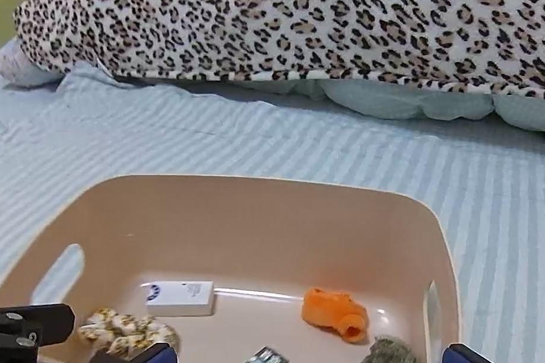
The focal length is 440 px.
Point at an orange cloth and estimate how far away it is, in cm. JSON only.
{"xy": [335, 310], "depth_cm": 37.3}
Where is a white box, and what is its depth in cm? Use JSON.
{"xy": [180, 297], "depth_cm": 38.7}
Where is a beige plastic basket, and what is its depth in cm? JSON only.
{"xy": [258, 193], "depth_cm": 36.1}
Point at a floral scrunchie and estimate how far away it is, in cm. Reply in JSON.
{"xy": [122, 327], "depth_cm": 34.6}
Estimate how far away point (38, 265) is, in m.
0.290
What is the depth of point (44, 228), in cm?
29.8
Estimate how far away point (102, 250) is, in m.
0.369
